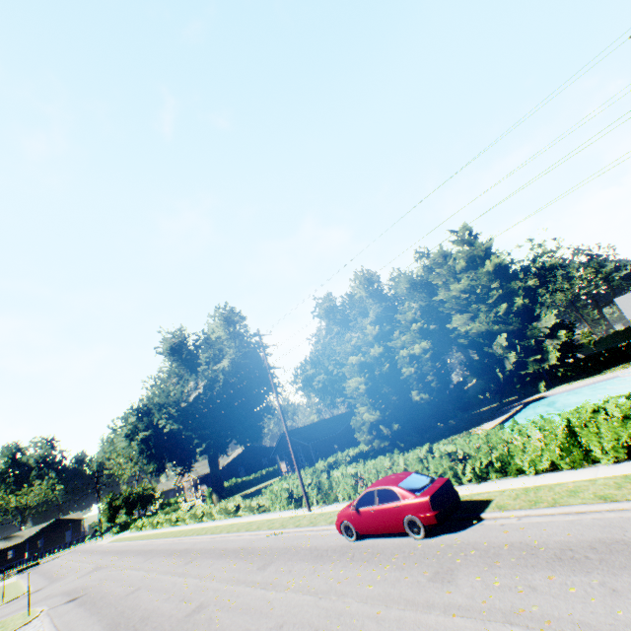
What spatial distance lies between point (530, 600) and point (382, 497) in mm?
5616

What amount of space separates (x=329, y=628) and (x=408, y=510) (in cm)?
412

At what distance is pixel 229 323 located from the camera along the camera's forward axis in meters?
37.9

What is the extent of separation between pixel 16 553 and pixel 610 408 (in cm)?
10816

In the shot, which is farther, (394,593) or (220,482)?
(220,482)

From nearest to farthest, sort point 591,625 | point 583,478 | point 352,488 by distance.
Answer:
1. point 591,625
2. point 583,478
3. point 352,488

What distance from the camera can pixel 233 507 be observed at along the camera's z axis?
2694 centimetres

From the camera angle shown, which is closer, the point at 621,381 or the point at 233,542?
the point at 233,542

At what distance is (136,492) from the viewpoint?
62156mm

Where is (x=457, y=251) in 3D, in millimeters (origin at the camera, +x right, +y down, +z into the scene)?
(21774, -9719, 48219)

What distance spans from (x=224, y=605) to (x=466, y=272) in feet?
150

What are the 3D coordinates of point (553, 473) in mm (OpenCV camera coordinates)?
(8207, 5454, 10875)

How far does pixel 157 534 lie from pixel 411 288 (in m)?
58.7

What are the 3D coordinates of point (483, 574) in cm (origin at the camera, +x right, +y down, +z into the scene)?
(367, 566, 689)

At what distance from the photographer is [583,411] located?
1054 centimetres

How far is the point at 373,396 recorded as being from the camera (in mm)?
30875

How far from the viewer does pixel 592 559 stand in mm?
6137

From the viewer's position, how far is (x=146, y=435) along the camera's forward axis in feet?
118

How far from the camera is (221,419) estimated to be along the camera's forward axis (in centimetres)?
3509

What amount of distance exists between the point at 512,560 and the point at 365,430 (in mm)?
22876

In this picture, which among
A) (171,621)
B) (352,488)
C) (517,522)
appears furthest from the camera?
(352,488)

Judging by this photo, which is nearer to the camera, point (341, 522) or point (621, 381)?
point (341, 522)

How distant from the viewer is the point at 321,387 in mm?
53281
